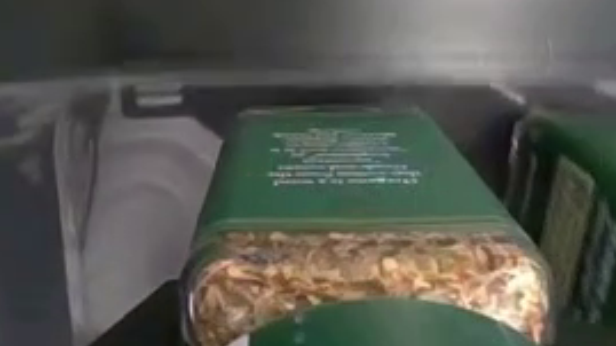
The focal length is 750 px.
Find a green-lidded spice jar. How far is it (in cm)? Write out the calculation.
Position in the image: (353, 211)
Endpoints: (194, 237), (512, 219)
Span in the image = sqrt((512 - 194)^2 + (237 - 219)^2) = 319 px
Physical span ≈ 3.8 cm
Distance = focal length * physical span / span in the image = 750 * 3.8 / 319 = 8.9 cm
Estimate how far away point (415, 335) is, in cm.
6.9
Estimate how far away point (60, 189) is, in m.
0.205
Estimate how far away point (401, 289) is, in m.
0.082
